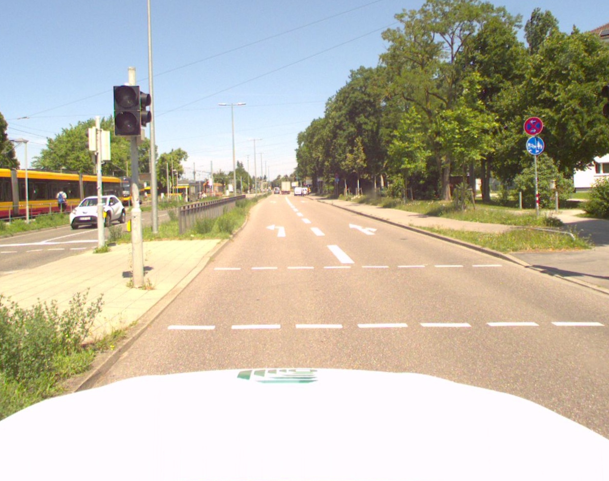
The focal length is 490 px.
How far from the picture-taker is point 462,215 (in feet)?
67.2

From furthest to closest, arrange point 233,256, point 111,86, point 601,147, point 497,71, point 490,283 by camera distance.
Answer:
point 497,71 → point 601,147 → point 233,256 → point 490,283 → point 111,86

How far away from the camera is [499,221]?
17.9 metres

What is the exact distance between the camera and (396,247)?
1261 centimetres

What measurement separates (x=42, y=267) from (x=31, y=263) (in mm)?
1681

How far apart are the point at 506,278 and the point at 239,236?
9.29 m

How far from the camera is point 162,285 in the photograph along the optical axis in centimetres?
757

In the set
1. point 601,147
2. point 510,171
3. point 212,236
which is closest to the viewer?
point 212,236

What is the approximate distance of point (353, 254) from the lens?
11.2 m

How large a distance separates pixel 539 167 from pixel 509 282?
69.0 feet

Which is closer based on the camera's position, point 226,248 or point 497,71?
point 226,248

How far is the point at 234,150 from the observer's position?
40.7 meters

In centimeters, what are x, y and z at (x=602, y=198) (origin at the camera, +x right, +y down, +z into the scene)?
(1071, -158, 1863)

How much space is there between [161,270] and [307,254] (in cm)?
349

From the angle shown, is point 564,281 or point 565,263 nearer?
point 564,281

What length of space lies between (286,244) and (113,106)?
743 cm

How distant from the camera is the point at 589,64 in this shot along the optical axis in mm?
26958

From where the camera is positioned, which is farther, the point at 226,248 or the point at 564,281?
the point at 226,248

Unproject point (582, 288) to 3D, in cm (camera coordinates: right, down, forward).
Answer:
(406, 65, 772)

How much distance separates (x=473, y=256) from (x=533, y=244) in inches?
56.2

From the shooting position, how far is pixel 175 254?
10996 millimetres

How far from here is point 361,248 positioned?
12401 mm

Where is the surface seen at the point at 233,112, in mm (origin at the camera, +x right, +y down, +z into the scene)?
(-6137, -10698, 40459)
